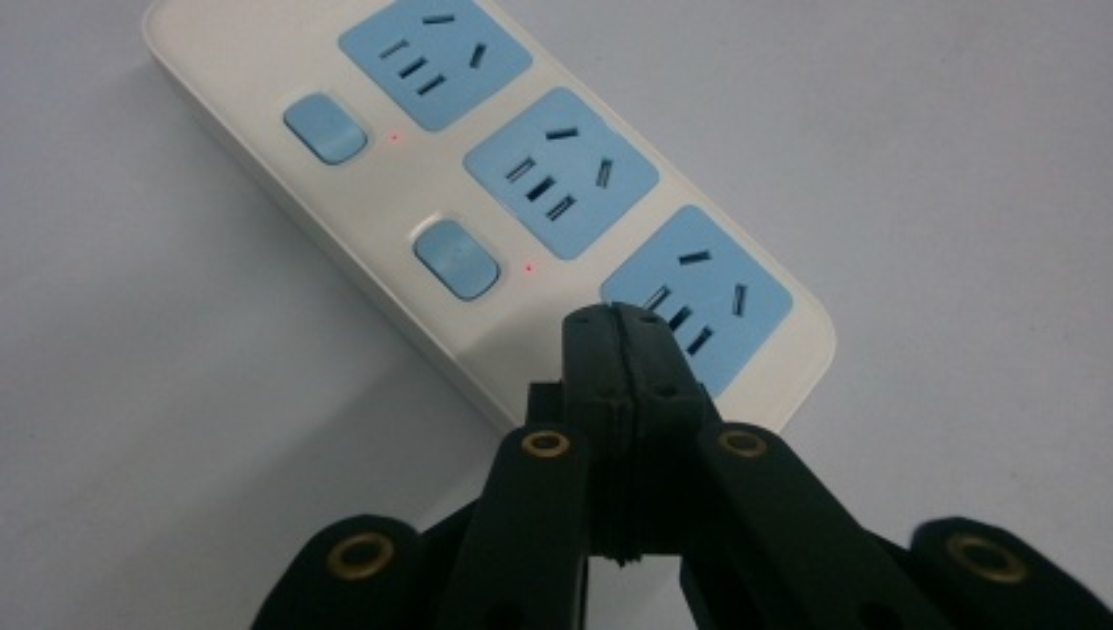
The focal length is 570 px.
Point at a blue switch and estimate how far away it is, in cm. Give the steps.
Position in the image: (450, 253)
Edges: (426, 229), (487, 290)
Apparent size = √((487 - 426)² + (290 - 229)²) = 86 px
Real size ≈ 1.9 cm
Depth = focal length · real size / apparent size = 570 · 1.9 / 86 = 12.6 cm
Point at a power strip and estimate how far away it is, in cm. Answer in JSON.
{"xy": [500, 211], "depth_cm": 12.6}
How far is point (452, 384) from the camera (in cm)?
14.1
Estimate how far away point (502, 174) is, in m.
0.13
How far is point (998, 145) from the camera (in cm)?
19.4
